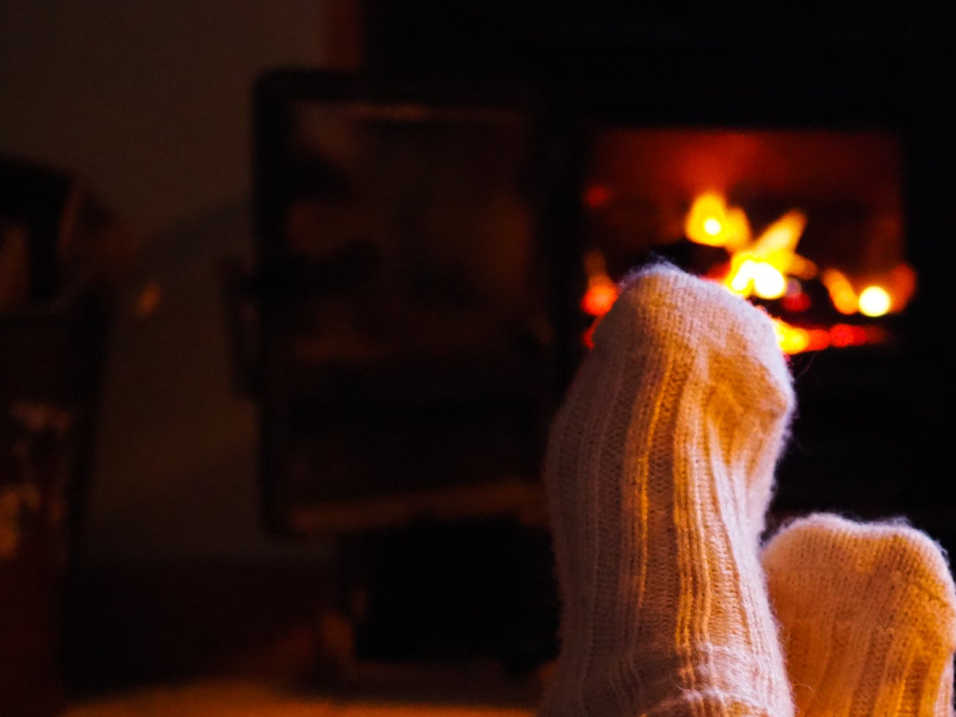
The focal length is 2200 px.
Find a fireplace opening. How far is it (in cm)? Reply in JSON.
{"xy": [758, 224], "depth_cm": 224.0}
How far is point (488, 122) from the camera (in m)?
1.986
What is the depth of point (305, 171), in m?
1.933
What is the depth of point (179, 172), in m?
2.058
